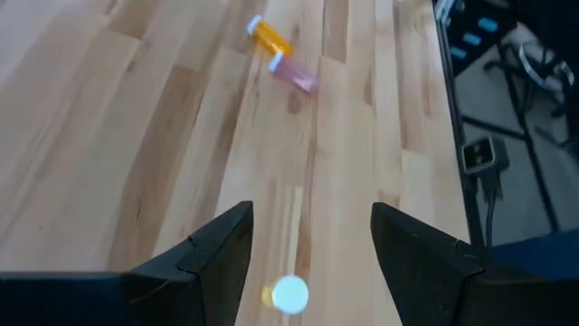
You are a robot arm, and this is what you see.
- Gripper needs to line up with the yellow medicine bottle at 268,37. Right or left?
= left
- Will a move to the left bring the gripper farther from the white cap at 290,293? Yes or no?
= No
- Assuming the pink bottle at 286,69 stays put, should the white cap at 290,293 be carried down or up in the picture to reach it?
= up
- In the camera view, which horizontal direction from the pink bottle at 286,69 is the gripper in?
= right
- Looking at the pink bottle at 286,69, would the white cap at 290,293 have to come closer to the camera or go farther from it to end up there?
= farther
- When the yellow medicine bottle at 268,37 is the comparison point, does the white cap at 290,293 sit farther from the camera or closer to it?
= closer
